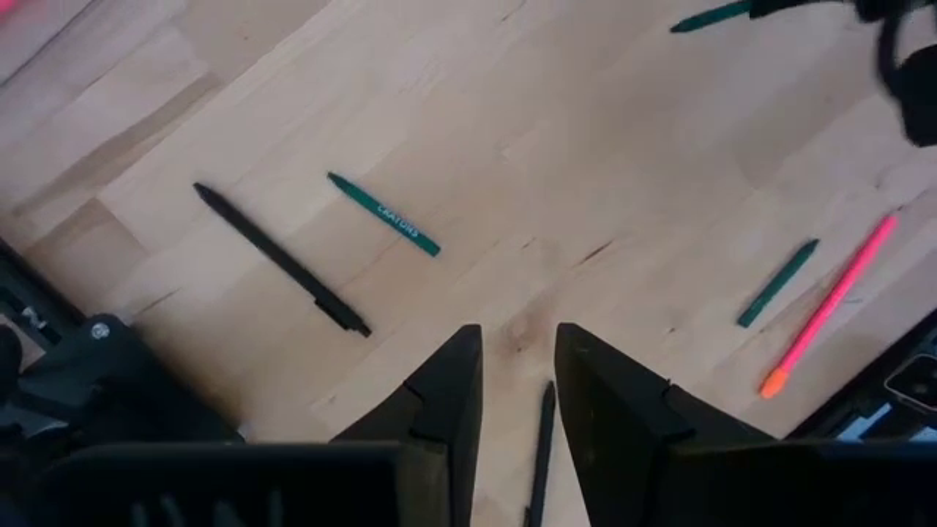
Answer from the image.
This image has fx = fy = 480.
the black pen at pixel [330, 302] L-R distance from jaws ... Left 4.2 inches.
three-part fingertip move to the pink pencil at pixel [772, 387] ... Right 9.1 inches; down 6.5 inches; forward 9.0 inches.
the black pen at pixel [330, 302] forward distance from tips along the tool axis ... 7.8 inches.
